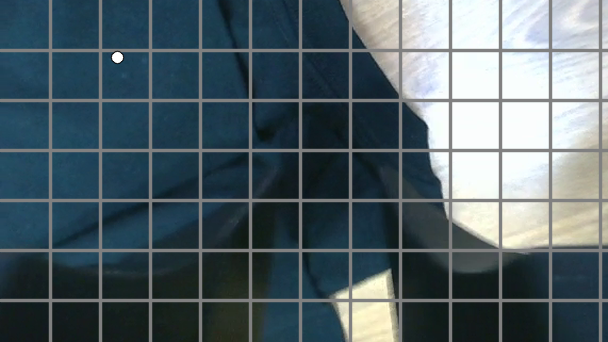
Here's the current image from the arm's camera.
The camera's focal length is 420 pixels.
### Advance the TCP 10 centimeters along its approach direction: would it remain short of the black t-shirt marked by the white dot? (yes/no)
no

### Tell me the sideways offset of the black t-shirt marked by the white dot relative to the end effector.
left: 9.2 centimeters

